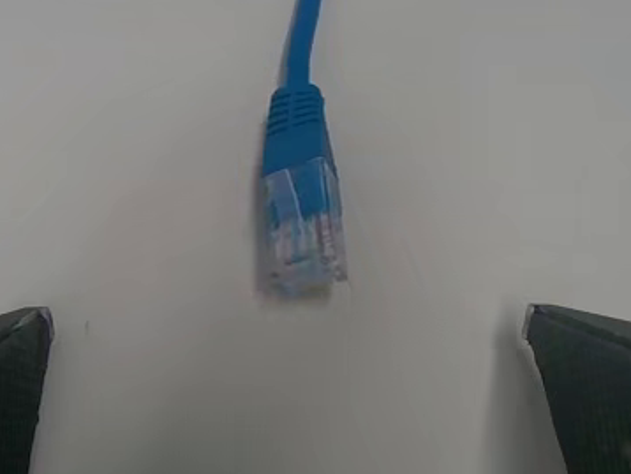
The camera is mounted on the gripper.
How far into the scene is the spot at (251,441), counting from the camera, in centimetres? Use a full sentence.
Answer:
From where the picture was taken, the spot at (251,441) is about 9.7 centimetres away.
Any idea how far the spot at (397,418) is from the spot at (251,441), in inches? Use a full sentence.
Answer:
The straight-line distance between the spot at (397,418) and the spot at (251,441) is 0.9 inches.
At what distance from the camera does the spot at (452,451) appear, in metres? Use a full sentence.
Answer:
The spot at (452,451) is at a depth of 0.101 metres.
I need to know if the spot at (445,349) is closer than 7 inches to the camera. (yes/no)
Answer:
yes
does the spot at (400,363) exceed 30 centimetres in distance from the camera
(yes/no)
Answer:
no
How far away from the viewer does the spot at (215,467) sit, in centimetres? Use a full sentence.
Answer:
Measured from the camera, the spot at (215,467) is 9.5 centimetres away.
